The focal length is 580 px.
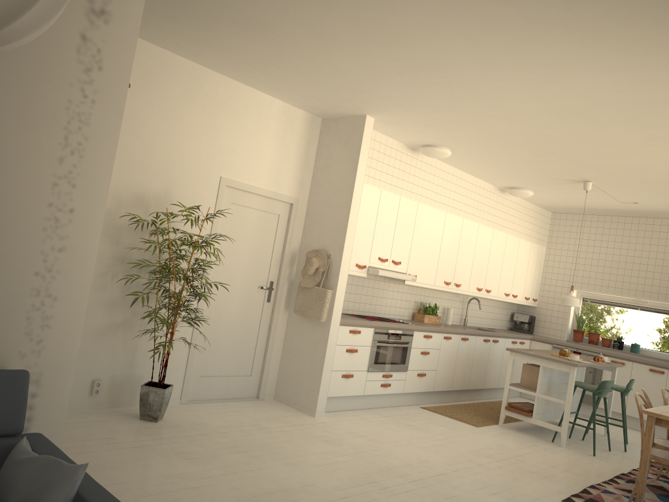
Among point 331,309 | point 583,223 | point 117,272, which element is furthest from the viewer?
point 583,223

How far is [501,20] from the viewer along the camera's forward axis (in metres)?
3.23

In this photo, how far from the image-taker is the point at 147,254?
4.72 m

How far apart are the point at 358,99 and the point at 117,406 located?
3.26 m

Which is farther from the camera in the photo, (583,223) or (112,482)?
(583,223)

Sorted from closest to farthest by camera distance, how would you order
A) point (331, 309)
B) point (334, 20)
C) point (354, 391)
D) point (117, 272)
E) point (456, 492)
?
1. point (334, 20)
2. point (456, 492)
3. point (117, 272)
4. point (331, 309)
5. point (354, 391)

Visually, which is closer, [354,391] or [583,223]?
[354,391]

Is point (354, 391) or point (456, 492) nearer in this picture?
point (456, 492)

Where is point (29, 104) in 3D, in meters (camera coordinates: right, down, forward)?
(-1.26, -0.58, 2.39)

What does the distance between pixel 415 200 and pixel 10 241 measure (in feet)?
16.1

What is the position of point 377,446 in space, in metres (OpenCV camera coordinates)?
(0.36, 1.66, 4.81)

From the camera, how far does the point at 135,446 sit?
12.6 feet

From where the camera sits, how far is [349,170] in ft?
18.3

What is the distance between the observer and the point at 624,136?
16.0ft

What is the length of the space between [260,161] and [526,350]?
11.9ft

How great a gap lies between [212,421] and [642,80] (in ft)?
13.1

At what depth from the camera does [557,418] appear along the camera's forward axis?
661 centimetres

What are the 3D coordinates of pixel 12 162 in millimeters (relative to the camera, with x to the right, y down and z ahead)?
(-1313, -344, 2365)

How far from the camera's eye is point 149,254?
4729mm

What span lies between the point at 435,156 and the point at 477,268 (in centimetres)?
210

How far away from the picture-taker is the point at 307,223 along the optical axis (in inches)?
231

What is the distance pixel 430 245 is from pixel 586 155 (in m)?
2.05

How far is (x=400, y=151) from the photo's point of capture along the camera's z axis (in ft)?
21.1
